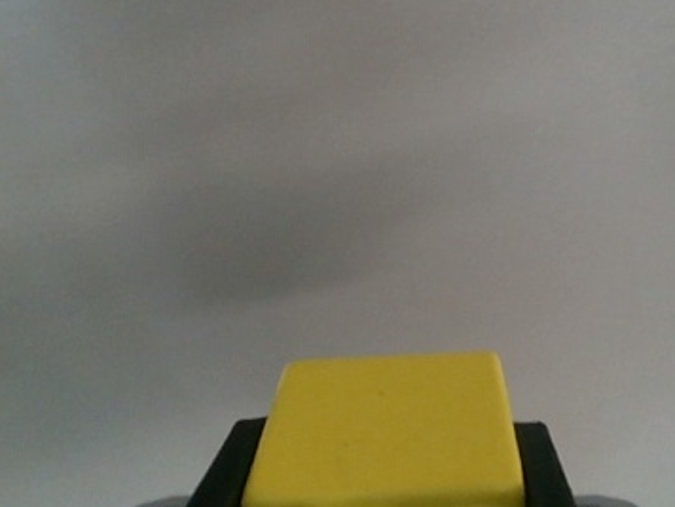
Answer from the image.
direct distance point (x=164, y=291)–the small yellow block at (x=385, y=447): 25.8 cm
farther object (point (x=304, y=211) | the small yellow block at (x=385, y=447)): Point (x=304, y=211)
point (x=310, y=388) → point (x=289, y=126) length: 18.5 cm
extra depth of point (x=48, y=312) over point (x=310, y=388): 23.3 cm
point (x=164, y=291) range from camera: 37.9 cm
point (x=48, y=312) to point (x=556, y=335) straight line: 25.6 cm
